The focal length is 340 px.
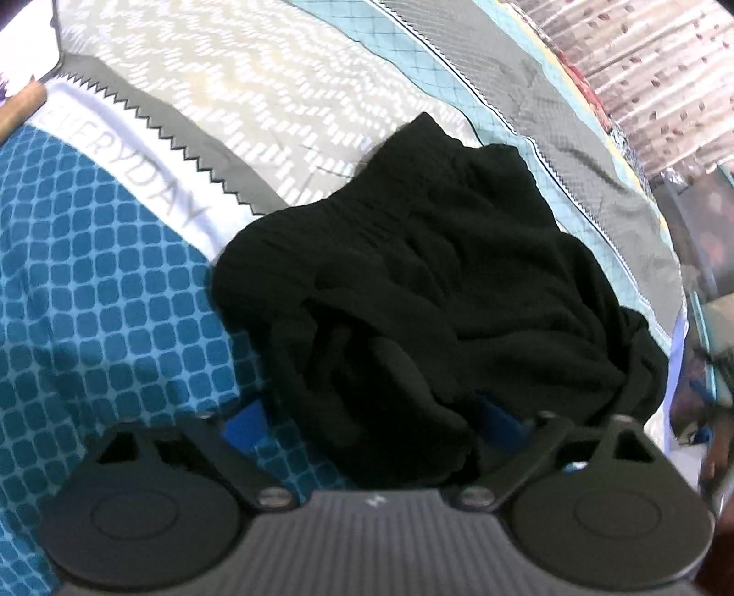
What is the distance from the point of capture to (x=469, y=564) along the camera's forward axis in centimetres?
4.2

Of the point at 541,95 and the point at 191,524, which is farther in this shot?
the point at 541,95

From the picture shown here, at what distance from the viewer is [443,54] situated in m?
0.314

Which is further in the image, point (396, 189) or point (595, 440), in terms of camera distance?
point (396, 189)

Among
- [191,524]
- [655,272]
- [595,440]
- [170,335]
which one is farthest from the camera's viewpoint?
[655,272]

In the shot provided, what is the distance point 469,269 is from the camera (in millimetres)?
211

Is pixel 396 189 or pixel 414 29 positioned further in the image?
pixel 414 29

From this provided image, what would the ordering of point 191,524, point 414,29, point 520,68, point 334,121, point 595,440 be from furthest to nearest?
point 520,68
point 414,29
point 334,121
point 595,440
point 191,524

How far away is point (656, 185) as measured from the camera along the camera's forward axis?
0.945 meters

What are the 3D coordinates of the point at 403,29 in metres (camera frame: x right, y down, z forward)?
(0.032, -0.326, 0.288)

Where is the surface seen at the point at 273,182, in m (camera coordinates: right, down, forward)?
(-0.047, -0.061, 0.144)

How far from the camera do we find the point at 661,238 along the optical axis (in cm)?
56.7

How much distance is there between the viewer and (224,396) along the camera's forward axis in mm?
112

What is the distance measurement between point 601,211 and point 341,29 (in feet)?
1.531

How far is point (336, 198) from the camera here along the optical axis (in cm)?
16.5

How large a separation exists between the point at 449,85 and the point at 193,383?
0.391 meters

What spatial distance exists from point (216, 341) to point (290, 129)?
0.392ft

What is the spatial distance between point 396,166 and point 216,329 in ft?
0.462

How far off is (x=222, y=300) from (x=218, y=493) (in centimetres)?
8.0

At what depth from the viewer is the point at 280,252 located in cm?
13.2

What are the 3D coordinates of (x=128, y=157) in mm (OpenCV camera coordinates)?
(-101, -64, 101)

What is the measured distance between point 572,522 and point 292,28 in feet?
1.106

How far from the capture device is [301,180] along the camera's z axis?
15.5cm
